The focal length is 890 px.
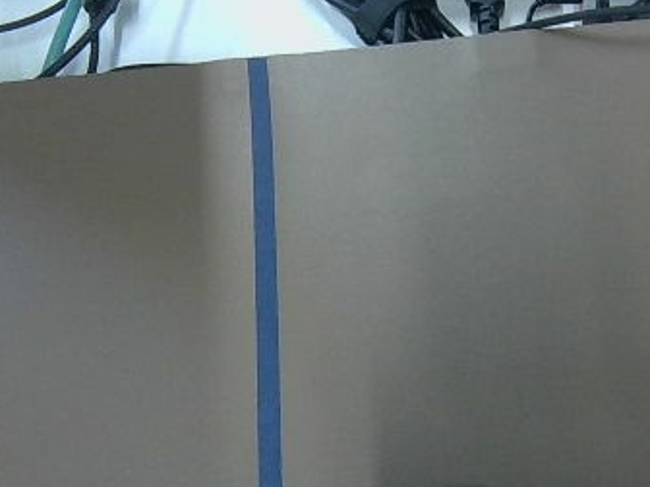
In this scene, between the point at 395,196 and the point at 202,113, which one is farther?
the point at 202,113

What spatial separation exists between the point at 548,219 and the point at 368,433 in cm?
12.8

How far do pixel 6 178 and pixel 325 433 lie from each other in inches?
7.95

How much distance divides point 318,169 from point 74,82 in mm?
135

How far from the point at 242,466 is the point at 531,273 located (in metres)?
0.152

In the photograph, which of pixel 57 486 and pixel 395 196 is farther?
pixel 395 196

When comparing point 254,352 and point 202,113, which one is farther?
point 202,113

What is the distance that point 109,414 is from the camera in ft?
1.305

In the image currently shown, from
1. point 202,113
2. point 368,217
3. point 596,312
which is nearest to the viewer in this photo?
point 596,312

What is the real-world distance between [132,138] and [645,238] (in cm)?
24.9

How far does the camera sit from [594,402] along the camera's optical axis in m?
0.371

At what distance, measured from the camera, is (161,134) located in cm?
44.7

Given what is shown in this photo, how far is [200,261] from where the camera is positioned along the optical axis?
16.51 inches

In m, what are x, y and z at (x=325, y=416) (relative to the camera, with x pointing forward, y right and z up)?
(0.385, 0.000, -0.075)

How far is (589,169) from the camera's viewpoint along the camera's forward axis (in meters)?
0.411

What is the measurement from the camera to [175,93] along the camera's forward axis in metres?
0.454

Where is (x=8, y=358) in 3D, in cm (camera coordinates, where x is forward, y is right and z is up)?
(41.4, -14.2, -5.2)

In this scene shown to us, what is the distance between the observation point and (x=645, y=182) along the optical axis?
405mm

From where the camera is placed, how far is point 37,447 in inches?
15.60

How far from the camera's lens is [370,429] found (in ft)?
1.246

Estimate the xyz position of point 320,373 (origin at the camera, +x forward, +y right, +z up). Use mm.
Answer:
(392, -2, -57)

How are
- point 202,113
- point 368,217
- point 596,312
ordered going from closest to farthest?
point 596,312 → point 368,217 → point 202,113

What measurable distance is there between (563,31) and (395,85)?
8.8 cm
